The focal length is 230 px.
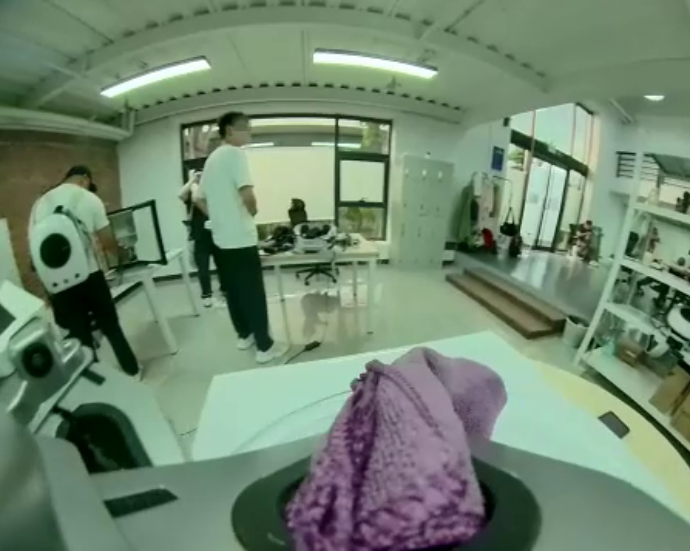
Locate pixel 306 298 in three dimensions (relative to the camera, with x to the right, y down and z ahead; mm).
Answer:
(-494, 288, 2976)

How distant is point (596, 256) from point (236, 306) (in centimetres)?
817.3

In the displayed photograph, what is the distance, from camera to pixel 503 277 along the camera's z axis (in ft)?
9.900

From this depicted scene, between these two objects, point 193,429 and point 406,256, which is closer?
point 193,429

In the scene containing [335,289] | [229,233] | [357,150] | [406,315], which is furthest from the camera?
[357,150]

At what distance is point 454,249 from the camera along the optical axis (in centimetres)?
432.3

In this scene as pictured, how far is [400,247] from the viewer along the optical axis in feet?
12.725

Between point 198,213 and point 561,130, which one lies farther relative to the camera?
point 561,130

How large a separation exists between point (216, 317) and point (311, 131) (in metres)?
3.217

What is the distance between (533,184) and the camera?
4170 millimetres

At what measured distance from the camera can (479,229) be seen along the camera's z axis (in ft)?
13.056

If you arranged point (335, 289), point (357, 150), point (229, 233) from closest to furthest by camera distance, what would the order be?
point (229, 233) → point (335, 289) → point (357, 150)

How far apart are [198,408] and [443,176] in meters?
4.186

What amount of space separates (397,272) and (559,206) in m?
4.811

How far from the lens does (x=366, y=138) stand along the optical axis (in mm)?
3874

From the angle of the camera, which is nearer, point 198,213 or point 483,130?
point 198,213

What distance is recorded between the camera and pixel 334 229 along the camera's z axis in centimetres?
198.8

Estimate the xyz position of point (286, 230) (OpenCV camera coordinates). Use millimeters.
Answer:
(-510, -390, 2051)

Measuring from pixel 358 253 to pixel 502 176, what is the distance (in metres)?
4.099

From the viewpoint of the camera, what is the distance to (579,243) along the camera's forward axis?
4.373m

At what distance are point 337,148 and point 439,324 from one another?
3.356m

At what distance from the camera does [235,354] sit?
185.5 centimetres

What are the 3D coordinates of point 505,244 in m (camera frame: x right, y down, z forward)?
(3.214, -0.734, 4.067)
